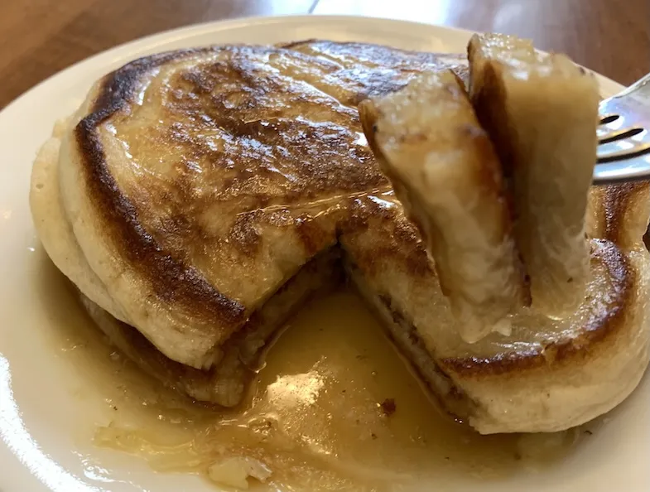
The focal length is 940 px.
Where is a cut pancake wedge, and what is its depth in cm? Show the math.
Location: (541, 158)
Edges: (518, 39), (570, 312)
Apparent size = √((570 - 518)² + (312 - 39)²) = 278 px
True size ≈ 5.5 cm
Depth = focal length × true size / apparent size = 940 × 5.5 / 278 = 18.6 cm
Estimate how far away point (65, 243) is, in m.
0.240
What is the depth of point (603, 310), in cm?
22.3
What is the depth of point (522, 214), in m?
0.193
